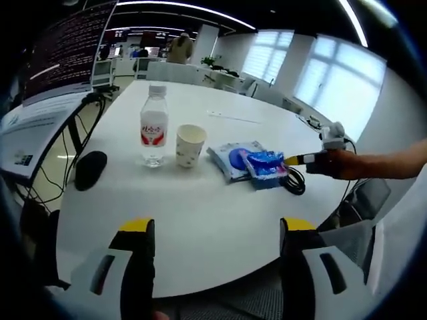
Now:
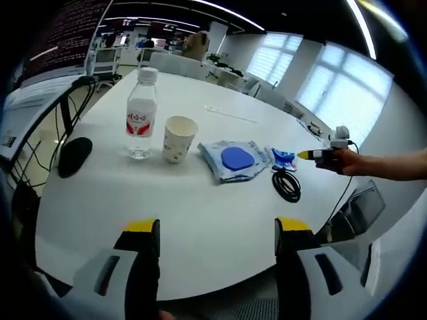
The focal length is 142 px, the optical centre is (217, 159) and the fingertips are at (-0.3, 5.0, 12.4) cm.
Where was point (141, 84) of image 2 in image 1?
[152, 98]
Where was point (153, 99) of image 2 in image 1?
[164, 110]
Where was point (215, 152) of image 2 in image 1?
[223, 154]
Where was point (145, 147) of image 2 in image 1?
[159, 155]
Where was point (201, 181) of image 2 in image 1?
[213, 182]
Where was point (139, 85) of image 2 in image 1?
[150, 98]
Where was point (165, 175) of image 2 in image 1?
[180, 180]
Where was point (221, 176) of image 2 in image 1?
[231, 175]
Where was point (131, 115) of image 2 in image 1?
[145, 128]
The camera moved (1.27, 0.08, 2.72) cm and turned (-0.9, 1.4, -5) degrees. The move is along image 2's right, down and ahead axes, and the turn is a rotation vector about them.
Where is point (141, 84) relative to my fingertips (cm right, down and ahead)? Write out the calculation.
Match in image 1: (152, 98)
Lens distortion: too large to triangulate
Depth by eye ≈ 16.8 cm
Right of the camera ≈ -11.5 cm
Down from the camera ≈ -11.3 cm
Offset = (right, down, depth) - fingertips = (-11.5, -11.3, 16.8) - (-0.3, 5.0, 12.4) = (-11.2, -16.3, 4.4) cm
Between the fingers? no
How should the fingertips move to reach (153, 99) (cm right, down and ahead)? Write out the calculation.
Match in image 1: (164, 110)
Lens distortion: too large to triangulate
Depth by eye ≈ 19.2 cm
Right of the camera ≈ -10.2 cm
Down from the camera ≈ -9.5 cm
Offset = (right, down, depth) - fingertips = (-10.2, -9.5, 19.2) - (-0.3, 5.0, 12.4) = (-9.9, -14.5, 6.8) cm
Between the fingers? no
